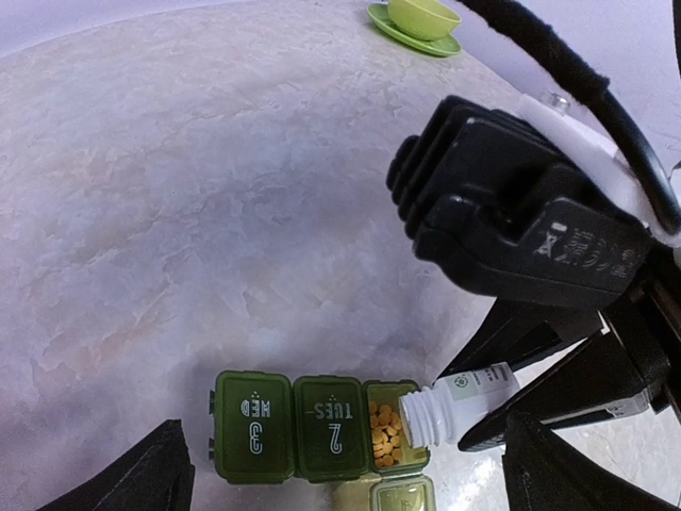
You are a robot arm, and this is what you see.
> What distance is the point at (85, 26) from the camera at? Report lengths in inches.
11.6 in
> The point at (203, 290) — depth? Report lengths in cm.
17.3 cm
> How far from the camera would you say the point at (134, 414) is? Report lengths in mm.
130 mm
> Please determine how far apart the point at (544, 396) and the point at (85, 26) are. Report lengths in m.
0.498 m
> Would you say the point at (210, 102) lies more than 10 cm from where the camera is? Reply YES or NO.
YES
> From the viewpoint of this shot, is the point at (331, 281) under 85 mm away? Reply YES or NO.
NO
